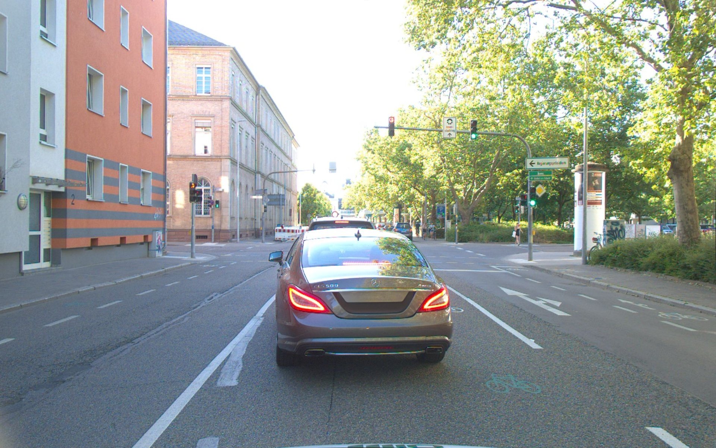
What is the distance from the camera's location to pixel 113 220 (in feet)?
69.9

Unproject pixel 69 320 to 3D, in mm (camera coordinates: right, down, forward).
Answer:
(-4757, 1541, 9730)

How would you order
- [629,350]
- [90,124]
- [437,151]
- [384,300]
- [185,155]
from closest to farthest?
[384,300]
[629,350]
[90,124]
[185,155]
[437,151]

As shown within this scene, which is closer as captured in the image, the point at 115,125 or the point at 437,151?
the point at 115,125

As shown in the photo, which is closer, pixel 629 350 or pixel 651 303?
pixel 629 350

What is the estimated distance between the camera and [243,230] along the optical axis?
4957 cm

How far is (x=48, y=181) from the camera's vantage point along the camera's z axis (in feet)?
53.0

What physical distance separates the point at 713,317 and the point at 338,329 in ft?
27.8

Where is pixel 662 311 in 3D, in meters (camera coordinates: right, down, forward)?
(5.64, 1.64, 11.37)

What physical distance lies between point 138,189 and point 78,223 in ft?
17.4

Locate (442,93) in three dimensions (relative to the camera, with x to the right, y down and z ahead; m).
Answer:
(6.47, -9.96, 49.87)

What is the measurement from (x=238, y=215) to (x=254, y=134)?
35.2 feet

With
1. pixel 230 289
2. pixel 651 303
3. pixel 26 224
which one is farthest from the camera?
pixel 26 224

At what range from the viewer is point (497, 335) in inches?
332

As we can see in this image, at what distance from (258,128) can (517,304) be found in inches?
1871

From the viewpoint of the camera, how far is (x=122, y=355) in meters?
7.25

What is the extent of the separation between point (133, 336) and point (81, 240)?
11755mm

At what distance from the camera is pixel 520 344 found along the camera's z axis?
780cm

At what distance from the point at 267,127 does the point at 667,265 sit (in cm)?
5017

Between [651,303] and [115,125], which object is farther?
[115,125]

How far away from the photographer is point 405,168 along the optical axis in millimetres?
66992

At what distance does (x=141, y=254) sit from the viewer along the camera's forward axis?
24681 mm

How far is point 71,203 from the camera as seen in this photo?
18.1 m
